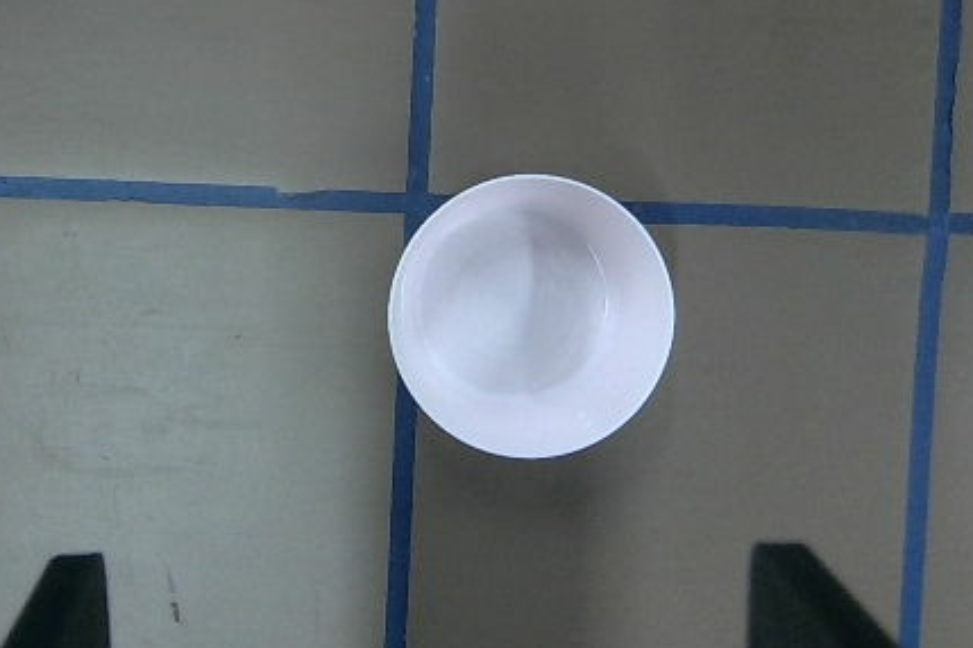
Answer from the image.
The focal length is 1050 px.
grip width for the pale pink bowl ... 11.8cm.
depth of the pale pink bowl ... 47.4cm.
